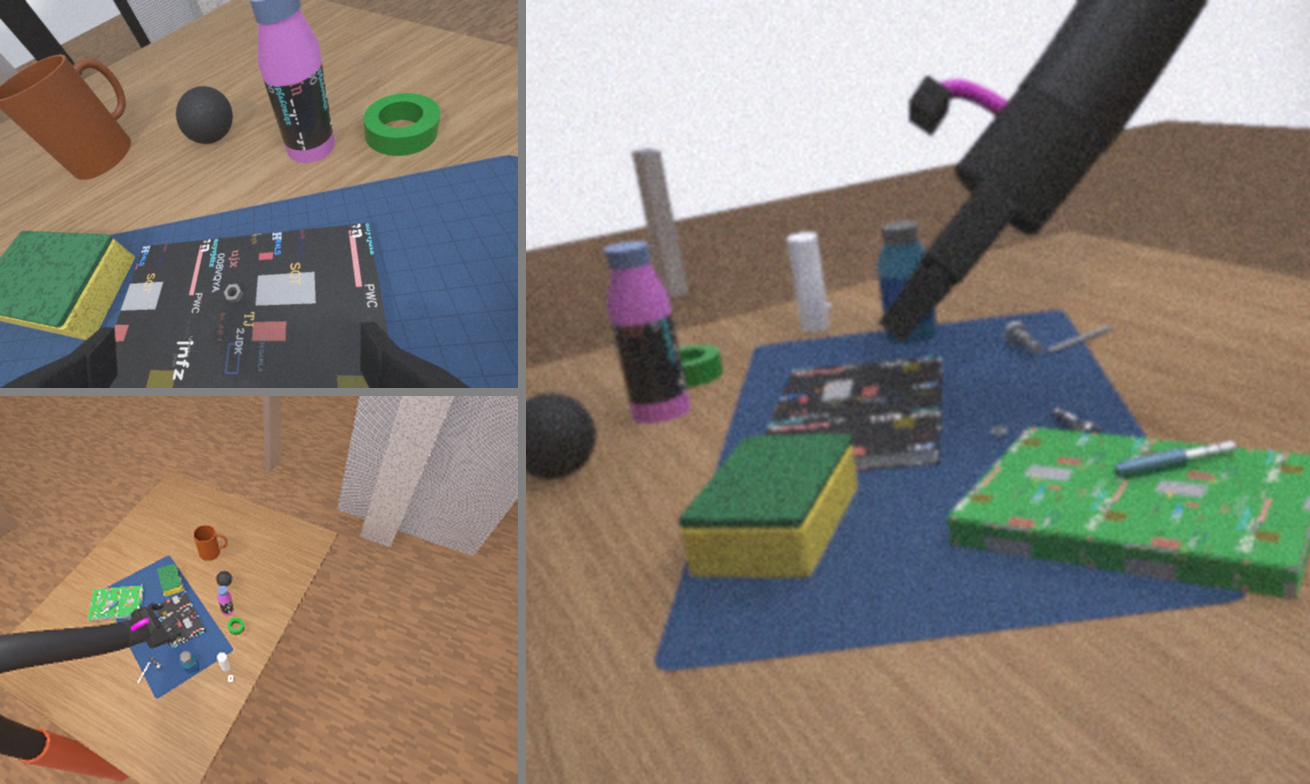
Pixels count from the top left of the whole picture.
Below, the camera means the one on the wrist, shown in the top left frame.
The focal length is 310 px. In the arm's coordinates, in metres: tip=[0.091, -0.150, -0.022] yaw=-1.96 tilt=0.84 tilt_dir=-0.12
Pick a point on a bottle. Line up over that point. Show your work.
Bottle: pixel (294, 78)
Going straight down, the gripper lands at: (266, 370)
Offset right in the picture: about 0.045 m
Offset up in the picture: about 0.157 m
Picture right, in the arm's axes = (cos(yaw), sin(yaw)) = (cos(-1.96), sin(-1.96)) = (-0.379, -0.925)
Picture up, in the arm's axes = (-sin(yaw), cos(yaw)) = (0.925, -0.379)
Move = offset right * picture right + offset up * picture up = 0.045 * (-0.379, -0.925) + 0.157 * (0.925, -0.379) = (0.128, -0.101) m
New position = tip + move = (0.091, -0.150) + (0.128, -0.101) = (0.219, -0.251) m
Distance to move = sqrt(0.128^2 + (-0.101)^2) = 0.163 m
Lined up to begin with (within 0.02 m)? 0.163 >= 0.02, so no
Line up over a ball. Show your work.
Ball: pixel (204, 115)
Going straight down, the gripper lands at: (266, 370)
Offset right in the picture: about -0.043 m
Offset up in the picture: about 0.206 m
Picture right, in the arm's axes = (cos(yaw), sin(yaw)) = (cos(-1.96), sin(-1.96)) = (-0.379, -0.925)
Picture up, in the arm's axes = (-sin(yaw), cos(yaw)) = (0.925, -0.379)
Move = offset right * picture right + offset up * picture up = -0.043 * (-0.379, -0.925) + 0.206 * (0.925, -0.379) = (0.207, -0.038) m
New position = tip + move = (0.091, -0.150) + (0.207, -0.038) = (0.298, -0.188) m
Distance to move = sqrt(0.207^2 + (-0.038)^2) = 0.210 m
Lined up to begin with (within 0.02 m)? 0.210 >= 0.02, so no
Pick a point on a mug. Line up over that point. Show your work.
Mug: pixel (68, 115)
Going straight down, the gripper lands at: (266, 370)
Offset right in the picture: about -0.178 m
Offset up in the picture: about 0.225 m
Picture right, in the arm's axes = (cos(yaw), sin(yaw)) = (cos(-1.96), sin(-1.96)) = (-0.379, -0.925)
Picture up, in the arm's axes = (-sin(yaw), cos(yaw)) = (0.925, -0.379)
Move = offset right * picture right + offset up * picture up = -0.178 * (-0.379, -0.925) + 0.225 * (0.925, -0.379) = (0.276, 0.079) m
New position = tip + move = (0.091, -0.150) + (0.276, 0.079) = (0.367, -0.071) m
Distance to move = sqrt(0.276^2 + 0.079^2) = 0.287 m
Lined up to begin with (within 0.02 m)? 0.287 >= 0.02, so no
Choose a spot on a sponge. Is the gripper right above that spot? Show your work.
Sponge: pixel (61, 280)
Going straight down, the gripper lands at: (266, 370)
Offset right in the picture: about -0.139 m
Offset up in the picture: about 0.061 m
Picture right, in the arm's axes = (cos(yaw), sin(yaw)) = (cos(-1.96), sin(-1.96)) = (-0.379, -0.925)
Picture up, in the arm's axes = (-sin(yaw), cos(yaw)) = (0.925, -0.379)
Move = offset right * picture right + offset up * picture up = -0.139 * (-0.379, -0.925) + 0.061 * (0.925, -0.379) = (0.109, 0.105) m
New position = tip + move = (0.091, -0.150) + (0.109, 0.105) = (0.200, -0.045) m
Distance to move = sqrt(0.109^2 + 0.105^2) = 0.151 m
Lined up (within 0.02 m)? 0.151 >= 0.02, so no
